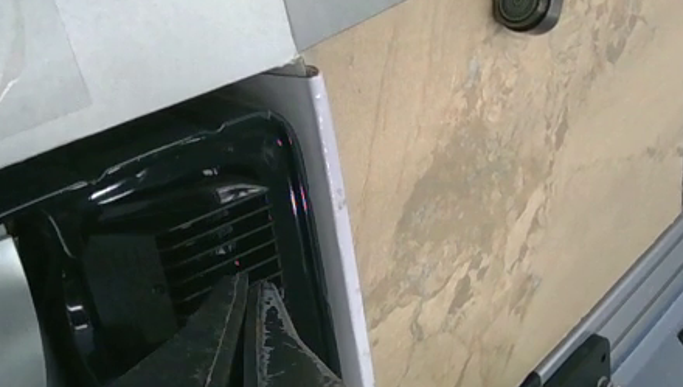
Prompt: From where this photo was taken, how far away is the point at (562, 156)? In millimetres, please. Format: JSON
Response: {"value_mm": 399}

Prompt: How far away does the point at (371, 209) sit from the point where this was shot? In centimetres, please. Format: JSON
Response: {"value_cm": 29.0}

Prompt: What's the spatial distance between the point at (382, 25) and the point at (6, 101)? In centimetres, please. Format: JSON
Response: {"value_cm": 17.9}

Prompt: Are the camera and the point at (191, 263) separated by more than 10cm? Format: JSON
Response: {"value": true}

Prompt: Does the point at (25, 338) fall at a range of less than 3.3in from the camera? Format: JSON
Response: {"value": false}

